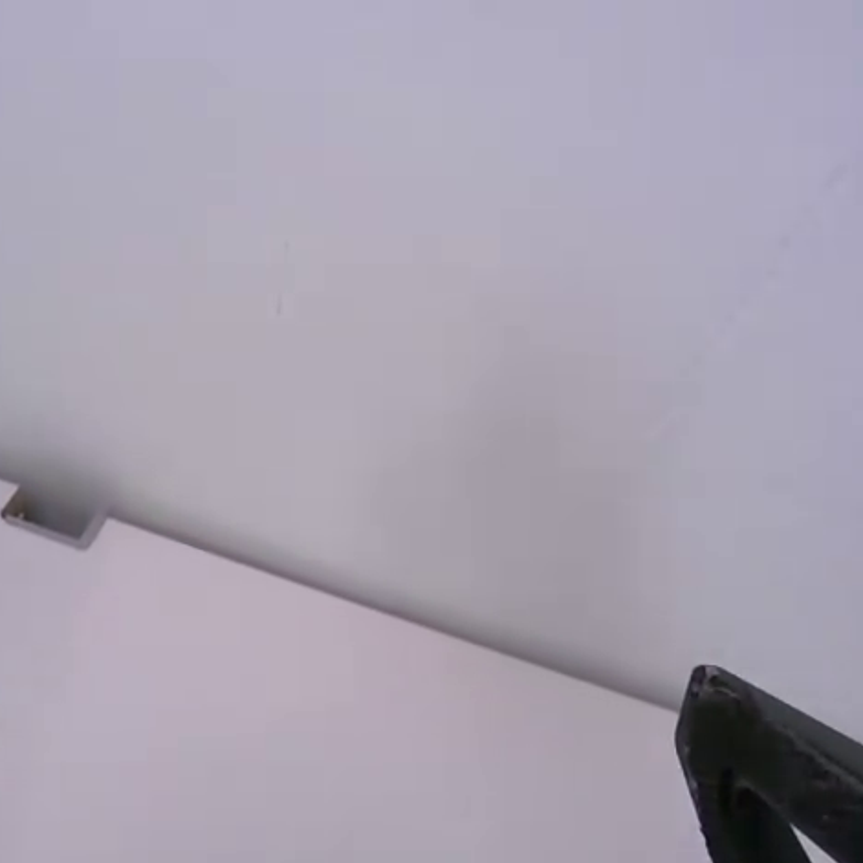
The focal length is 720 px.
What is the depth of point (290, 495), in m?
0.472
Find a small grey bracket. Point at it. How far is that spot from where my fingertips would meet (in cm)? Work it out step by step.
Where the fingertips would meet: pixel (331, 711), depth ≈ 9.5 cm
Small grey bracket: pixel (65, 523), depth ≈ 51.5 cm
Forward = object depth - fingertip depth = 51.5 - 9.5 = 42.0 cm
Right of the fingertips ≈ -18.8 cm
Down from the fingertips ≈ 1.9 cm
Distance = √(forward² + right² + down²) = √(42.0² + (-18.8)² + 1.9²) = 46.1 cm
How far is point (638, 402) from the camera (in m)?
0.364
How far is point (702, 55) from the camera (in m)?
0.264
